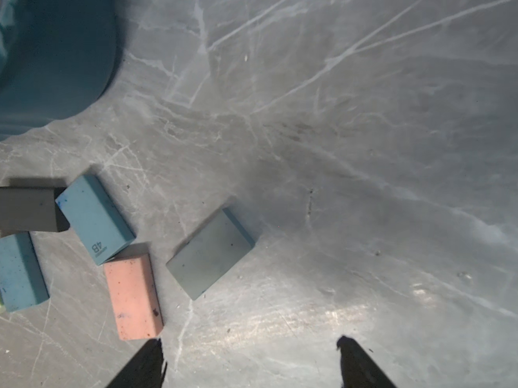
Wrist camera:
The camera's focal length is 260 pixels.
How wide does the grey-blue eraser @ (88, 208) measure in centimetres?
2.7 cm
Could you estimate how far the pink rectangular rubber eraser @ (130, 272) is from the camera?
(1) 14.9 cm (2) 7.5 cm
1
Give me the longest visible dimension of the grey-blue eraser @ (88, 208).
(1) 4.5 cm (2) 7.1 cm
1
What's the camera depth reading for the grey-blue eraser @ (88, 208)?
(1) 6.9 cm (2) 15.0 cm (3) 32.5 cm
2
